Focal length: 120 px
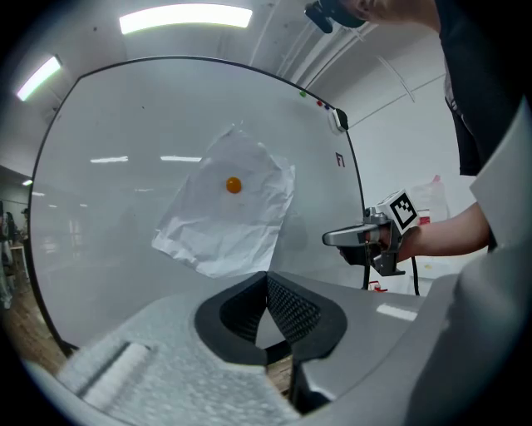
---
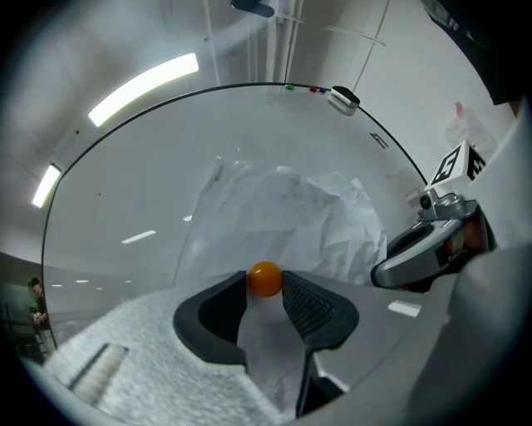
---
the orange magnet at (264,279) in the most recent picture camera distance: 9.8 cm.
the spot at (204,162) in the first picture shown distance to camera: 22.9 cm.
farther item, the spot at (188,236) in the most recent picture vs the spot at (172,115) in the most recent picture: The spot at (172,115) in the most recent picture.
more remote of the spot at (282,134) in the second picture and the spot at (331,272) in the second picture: The spot at (282,134) in the second picture.
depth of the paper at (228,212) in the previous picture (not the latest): 23.8 cm.
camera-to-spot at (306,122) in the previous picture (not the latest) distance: 37.9 cm.
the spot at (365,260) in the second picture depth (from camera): 11.2 cm.
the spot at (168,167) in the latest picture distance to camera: 14.3 cm.
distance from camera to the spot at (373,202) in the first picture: 97.9 cm.
